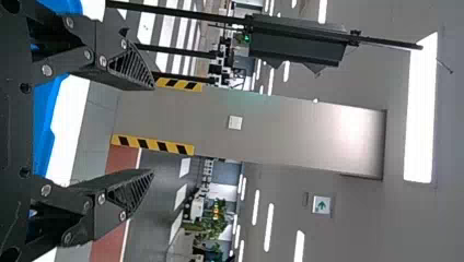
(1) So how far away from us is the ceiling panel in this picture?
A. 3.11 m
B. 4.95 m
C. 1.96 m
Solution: C.
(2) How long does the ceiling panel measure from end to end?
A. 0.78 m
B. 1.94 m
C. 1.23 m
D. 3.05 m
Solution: C.
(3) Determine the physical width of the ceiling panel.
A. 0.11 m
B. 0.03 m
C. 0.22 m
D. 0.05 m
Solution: C.
